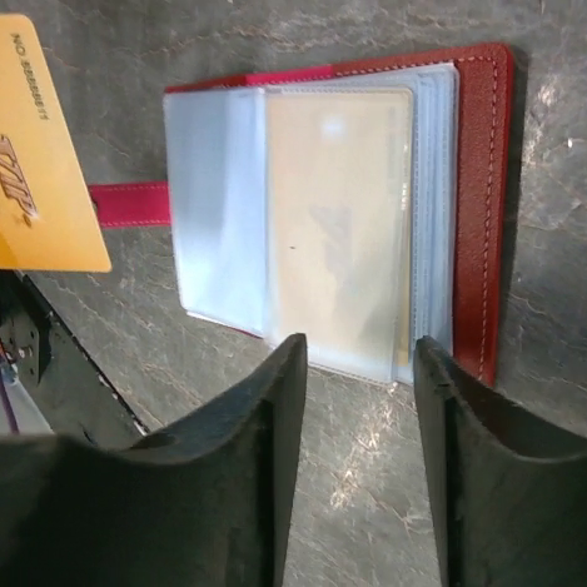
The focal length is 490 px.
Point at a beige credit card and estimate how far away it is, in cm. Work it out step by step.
Location: (338, 145)
Opposite edges: (339, 91), (339, 369)
Apparent size = 369 − 91 = 278 px
True size ≈ 9.3 cm
Depth = focal length × true size / apparent size = 490 × 9.3 / 278 = 16.4 cm
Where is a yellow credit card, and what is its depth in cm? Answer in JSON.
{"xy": [38, 223], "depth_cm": 17.3}
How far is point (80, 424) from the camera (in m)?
0.37
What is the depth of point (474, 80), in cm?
12.9
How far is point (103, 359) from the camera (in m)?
0.33
